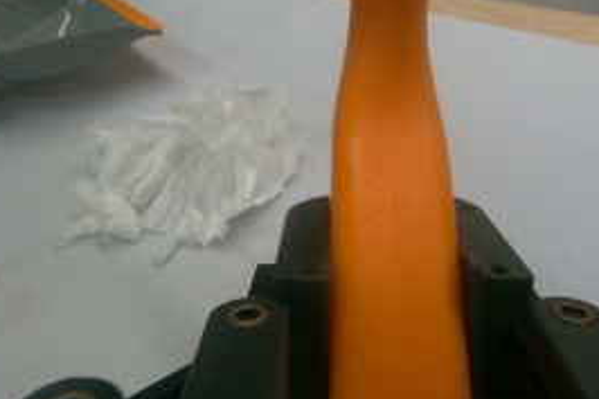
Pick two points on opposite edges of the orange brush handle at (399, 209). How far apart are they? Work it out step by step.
Actual span ~ 2.2 cm
Edge pixels: (334, 209), (453, 209)
Span in pixels = 453 - 334 = 119 px
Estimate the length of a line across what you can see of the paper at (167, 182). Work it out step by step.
Actual span ~ 12.7 cm
Edge pixels: (90, 208), (295, 140)
Span in pixels = sqrt((295 - 90)**2 + (208 - 140)**2) = 216 px
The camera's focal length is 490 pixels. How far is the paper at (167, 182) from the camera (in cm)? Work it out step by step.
Distance = focal length * actual span / span in pixels = 490 * 12.7 / 216 = 28.8 cm
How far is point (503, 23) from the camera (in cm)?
46.0
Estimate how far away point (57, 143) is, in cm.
35.5
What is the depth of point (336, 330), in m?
0.081
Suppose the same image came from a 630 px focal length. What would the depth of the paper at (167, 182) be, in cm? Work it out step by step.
Distance = focal length * actual span / span in pixels = 630 * 12.7 / 216 = 37.0 cm
